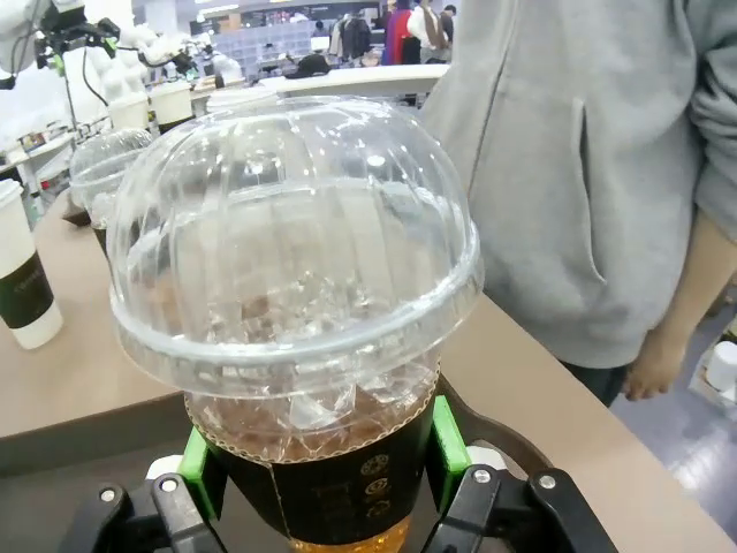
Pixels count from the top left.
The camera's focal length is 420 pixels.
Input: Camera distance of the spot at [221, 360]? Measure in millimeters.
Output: 70mm.
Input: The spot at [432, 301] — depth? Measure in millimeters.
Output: It's 80mm away.
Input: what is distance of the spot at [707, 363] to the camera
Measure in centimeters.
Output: The camera is 121.6cm from the spot at [707, 363].
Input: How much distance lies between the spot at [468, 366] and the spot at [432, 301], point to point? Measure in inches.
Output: ~9.2in
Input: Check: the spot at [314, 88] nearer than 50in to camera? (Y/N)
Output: N.
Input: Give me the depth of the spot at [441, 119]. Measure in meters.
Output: Its depth is about 0.453m.
